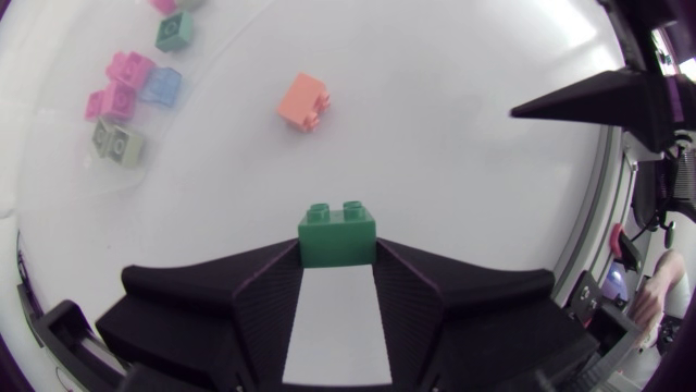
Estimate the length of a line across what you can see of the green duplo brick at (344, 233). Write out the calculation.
Real size ≈ 3.1 cm
Edge pixels: (298, 237), (375, 231)
Size in the image = sqrt((375 - 298)^2 + (237 - 231)^2) = 77 px
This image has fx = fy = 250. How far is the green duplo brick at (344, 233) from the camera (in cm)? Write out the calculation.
Depth = focal length * real size / size in the image = 250 * 3.1 / 77 = 10.1 cm
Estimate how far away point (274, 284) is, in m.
0.064
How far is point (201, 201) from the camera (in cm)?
17.7
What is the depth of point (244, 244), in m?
0.176
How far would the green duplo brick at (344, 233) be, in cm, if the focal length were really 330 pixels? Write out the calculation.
Depth = focal length * real size / size in the image = 330 * 3.1 / 77 = 13.3 cm
